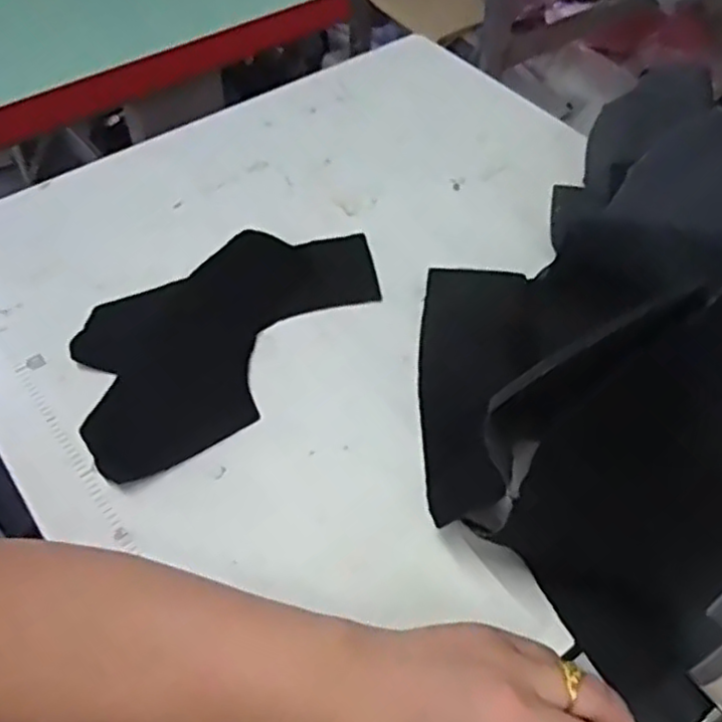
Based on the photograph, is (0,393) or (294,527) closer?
(294,527)

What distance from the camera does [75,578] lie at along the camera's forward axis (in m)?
0.323

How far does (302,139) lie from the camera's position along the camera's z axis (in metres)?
0.629

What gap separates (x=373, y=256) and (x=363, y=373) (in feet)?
0.354

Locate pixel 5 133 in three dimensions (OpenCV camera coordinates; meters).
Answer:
(-0.321, -0.205, 0.652)

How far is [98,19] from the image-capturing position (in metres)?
1.063

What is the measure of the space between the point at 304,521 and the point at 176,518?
0.237 ft

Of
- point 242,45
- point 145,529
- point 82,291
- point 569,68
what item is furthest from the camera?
point 569,68

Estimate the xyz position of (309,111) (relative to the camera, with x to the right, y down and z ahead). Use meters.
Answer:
(-0.046, -0.224, 0.648)

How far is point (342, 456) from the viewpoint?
0.438 metres

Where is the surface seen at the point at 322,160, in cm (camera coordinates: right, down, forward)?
(-3.3, -17.1, 61.4)

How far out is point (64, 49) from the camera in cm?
110.9

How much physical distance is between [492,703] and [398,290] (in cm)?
30.1

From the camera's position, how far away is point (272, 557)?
0.400 m

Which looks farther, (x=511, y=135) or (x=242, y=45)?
(x=242, y=45)

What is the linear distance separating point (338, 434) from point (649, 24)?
1.616 metres

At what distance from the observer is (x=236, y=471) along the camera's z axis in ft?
1.409

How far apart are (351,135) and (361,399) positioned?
0.909 ft

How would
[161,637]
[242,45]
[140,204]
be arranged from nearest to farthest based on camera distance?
[161,637] < [140,204] < [242,45]

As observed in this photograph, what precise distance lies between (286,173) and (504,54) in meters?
0.608

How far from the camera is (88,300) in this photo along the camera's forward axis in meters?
0.505

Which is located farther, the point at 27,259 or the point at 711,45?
the point at 711,45

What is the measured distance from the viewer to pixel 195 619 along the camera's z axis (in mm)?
325
